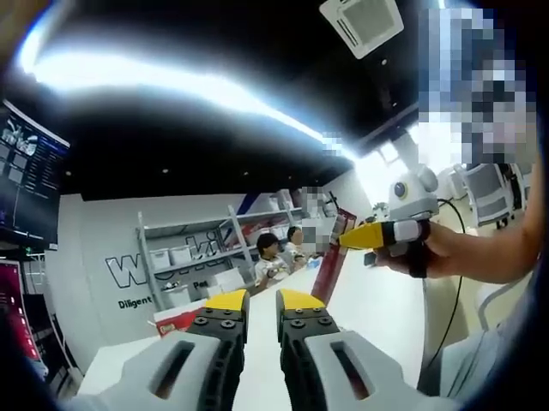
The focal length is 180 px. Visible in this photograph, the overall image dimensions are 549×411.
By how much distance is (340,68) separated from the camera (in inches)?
75.60

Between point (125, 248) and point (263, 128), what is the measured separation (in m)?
2.850

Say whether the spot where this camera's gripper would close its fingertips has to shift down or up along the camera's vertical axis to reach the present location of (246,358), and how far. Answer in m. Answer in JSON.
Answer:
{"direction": "down", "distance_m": 0.385}

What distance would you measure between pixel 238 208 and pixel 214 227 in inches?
36.98

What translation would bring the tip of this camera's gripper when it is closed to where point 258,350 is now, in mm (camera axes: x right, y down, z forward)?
(-27, 380, 293)

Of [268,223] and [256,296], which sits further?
[268,223]

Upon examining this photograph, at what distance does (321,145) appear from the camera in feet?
12.412

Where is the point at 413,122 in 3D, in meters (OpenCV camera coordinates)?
(4.440, -2.605, 3.745)

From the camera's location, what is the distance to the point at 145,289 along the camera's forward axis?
198.2 cm

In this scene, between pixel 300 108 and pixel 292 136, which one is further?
pixel 292 136

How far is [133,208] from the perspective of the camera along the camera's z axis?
2.358 metres

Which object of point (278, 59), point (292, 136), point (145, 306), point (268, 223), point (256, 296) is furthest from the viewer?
point (268, 223)

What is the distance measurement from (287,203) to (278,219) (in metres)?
0.441

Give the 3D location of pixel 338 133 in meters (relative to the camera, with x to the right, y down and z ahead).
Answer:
(1.576, -1.681, 3.623)

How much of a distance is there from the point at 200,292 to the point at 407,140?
6.617 meters

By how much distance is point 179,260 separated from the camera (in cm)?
209.4

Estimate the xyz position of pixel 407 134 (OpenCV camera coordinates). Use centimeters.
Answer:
(441.9, -234.9, 414.4)

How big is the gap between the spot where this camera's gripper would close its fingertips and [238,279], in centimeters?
268.0

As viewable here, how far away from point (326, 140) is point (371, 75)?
1.711 meters

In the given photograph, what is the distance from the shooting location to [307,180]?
5227 millimetres

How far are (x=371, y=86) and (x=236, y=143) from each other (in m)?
2.721

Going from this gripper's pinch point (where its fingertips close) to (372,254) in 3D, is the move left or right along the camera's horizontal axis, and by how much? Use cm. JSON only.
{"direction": "right", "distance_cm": 53.3}

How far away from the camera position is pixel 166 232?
2.374m

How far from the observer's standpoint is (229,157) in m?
2.977

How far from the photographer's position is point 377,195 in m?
4.971

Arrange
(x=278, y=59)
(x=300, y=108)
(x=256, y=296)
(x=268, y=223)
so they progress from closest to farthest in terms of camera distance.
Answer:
(x=256, y=296) → (x=278, y=59) → (x=300, y=108) → (x=268, y=223)

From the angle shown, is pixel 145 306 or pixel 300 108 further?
pixel 300 108
